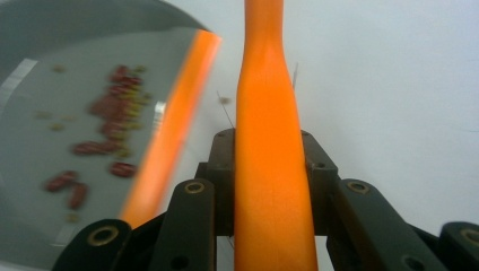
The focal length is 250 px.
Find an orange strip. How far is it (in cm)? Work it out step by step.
Location: (160, 159)
Endpoints: (161, 125), (186, 135)
Apparent span = sqrt((186 - 161)^2 + (135 - 125)^2) = 27 px
True span ≈ 1.7 cm
Distance = focal length * true span / apparent span = 250 * 1.7 / 27 = 15.7 cm
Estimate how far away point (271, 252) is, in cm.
6.5
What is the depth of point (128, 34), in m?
0.196
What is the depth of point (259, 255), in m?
0.065
